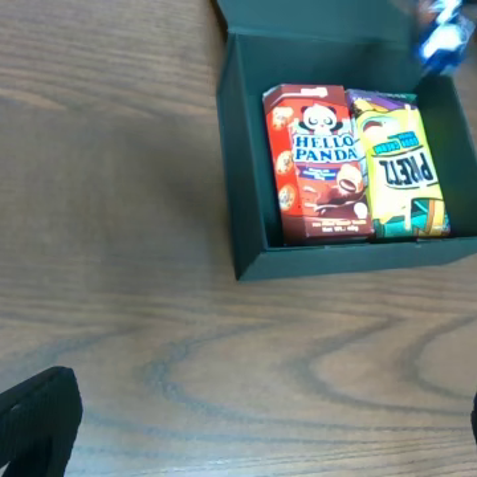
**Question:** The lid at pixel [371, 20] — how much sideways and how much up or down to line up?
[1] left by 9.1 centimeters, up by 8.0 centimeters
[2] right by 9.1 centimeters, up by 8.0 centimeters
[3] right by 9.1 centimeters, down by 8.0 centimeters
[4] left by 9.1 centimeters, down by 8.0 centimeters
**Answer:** [2]

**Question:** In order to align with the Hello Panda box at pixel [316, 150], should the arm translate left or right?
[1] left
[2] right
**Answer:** [2]

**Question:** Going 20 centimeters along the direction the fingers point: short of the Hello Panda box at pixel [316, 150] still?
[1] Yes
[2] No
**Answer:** [1]

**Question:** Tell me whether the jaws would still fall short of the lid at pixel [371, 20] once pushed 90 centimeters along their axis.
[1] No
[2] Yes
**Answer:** [1]

